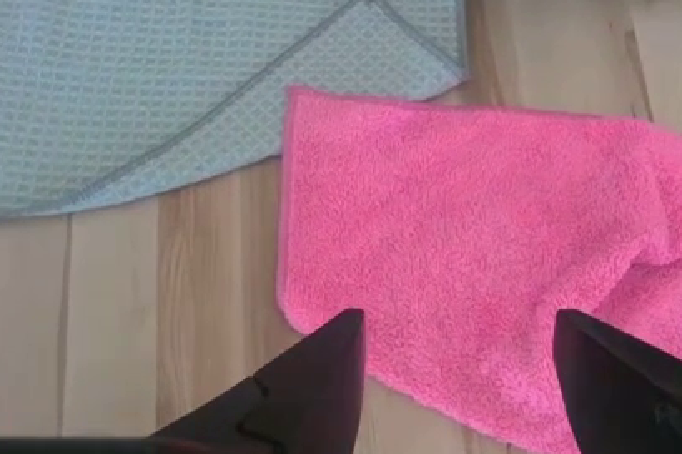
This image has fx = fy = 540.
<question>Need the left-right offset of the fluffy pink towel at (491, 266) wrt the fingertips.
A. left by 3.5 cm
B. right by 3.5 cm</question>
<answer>B. right by 3.5 cm</answer>
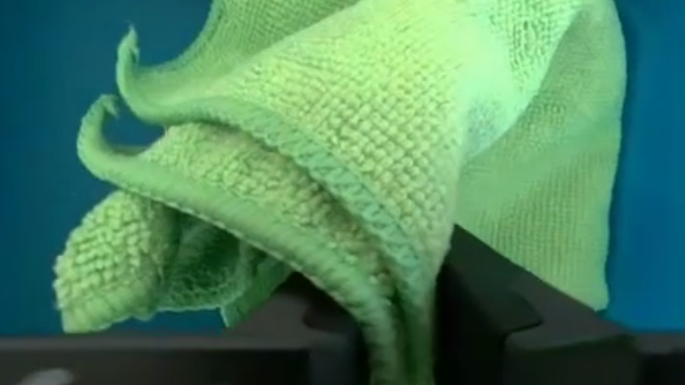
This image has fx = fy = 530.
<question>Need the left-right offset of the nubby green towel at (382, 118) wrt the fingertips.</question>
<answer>left by 0.3 cm</answer>
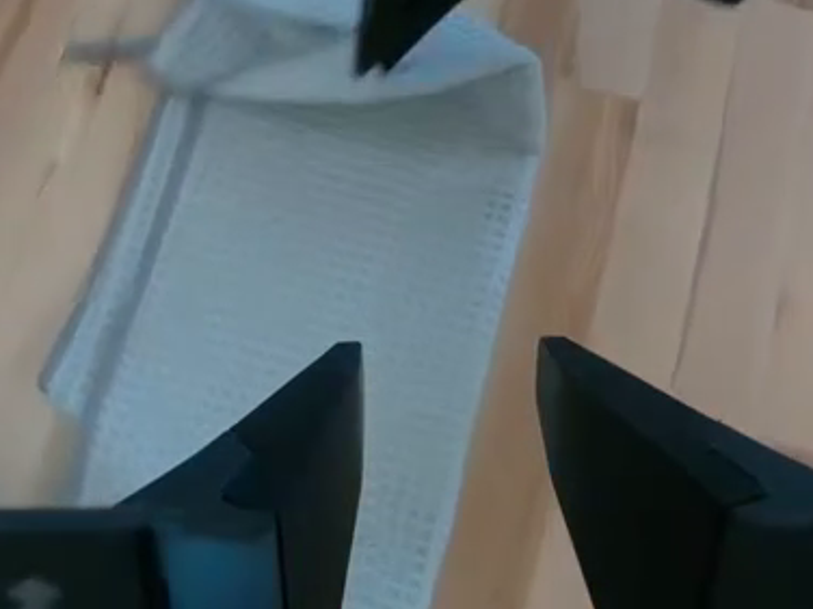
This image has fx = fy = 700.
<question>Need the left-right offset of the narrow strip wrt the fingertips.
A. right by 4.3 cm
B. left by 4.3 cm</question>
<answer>B. left by 4.3 cm</answer>
